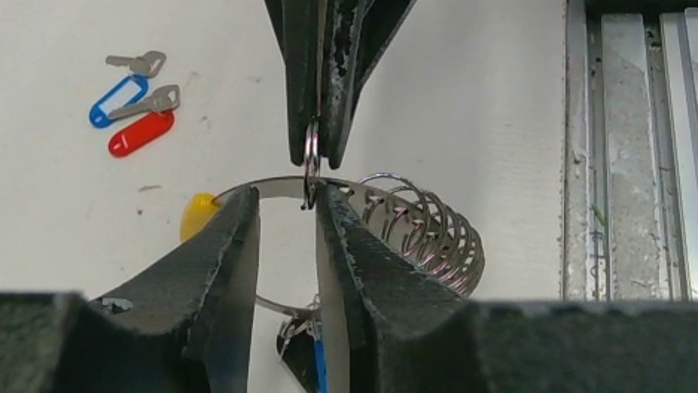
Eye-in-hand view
Operator: Sliding the blue tag at 131,90 straight sideways out of the frame, which way is the shorter trip, left or right?
Robot: left
Operator: Should the gripper head left in the camera's view if it wants to get sideways closer to the red tag at 151,127?
Robot: yes
